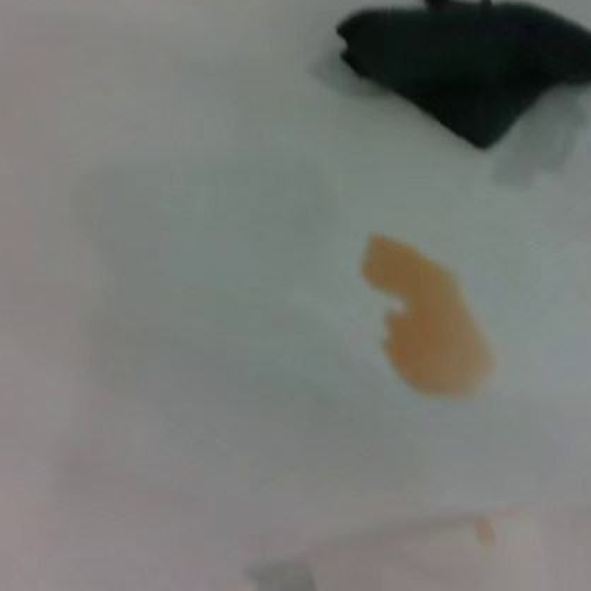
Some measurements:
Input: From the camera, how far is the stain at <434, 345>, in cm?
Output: In this image, the depth of the stain at <434, 345> is roughly 34.5 cm.
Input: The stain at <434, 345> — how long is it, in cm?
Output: Measured along its longest side, the stain at <434, 345> is about 7.9 cm.
